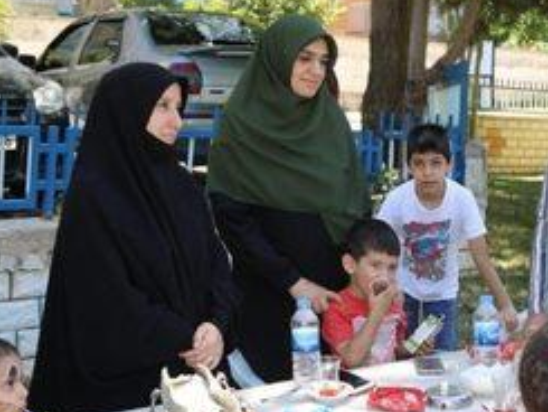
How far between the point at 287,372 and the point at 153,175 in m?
1.15

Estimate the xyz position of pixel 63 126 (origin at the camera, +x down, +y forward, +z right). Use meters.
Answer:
(-0.47, 6.43, -1.23)

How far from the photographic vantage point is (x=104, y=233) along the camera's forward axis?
10.6 ft

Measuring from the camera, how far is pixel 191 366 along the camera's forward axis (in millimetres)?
3301

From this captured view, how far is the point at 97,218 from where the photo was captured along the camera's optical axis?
10.6ft

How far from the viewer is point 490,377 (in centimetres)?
314

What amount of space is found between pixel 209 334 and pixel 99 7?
2306cm

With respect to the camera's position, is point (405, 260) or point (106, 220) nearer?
point (106, 220)

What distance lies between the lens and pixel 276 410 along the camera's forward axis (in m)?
3.05

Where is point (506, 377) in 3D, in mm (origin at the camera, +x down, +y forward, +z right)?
(490, 2952, 664)

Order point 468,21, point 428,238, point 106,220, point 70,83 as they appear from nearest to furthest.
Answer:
point 106,220
point 428,238
point 468,21
point 70,83

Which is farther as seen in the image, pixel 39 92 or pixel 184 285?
pixel 39 92

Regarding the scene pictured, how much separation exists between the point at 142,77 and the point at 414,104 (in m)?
5.54

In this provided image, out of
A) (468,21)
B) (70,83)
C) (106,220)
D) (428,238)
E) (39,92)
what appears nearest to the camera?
(106,220)

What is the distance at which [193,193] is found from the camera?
3.47m

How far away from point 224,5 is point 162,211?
21463mm

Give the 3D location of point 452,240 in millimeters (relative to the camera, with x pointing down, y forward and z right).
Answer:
(161, 4814, 829)

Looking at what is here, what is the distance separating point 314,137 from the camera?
13.3 feet

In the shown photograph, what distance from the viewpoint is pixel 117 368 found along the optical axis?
127 inches

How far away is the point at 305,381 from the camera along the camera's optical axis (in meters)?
3.28

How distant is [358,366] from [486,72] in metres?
19.9

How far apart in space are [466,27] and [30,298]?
4608mm

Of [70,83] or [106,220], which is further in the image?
[70,83]
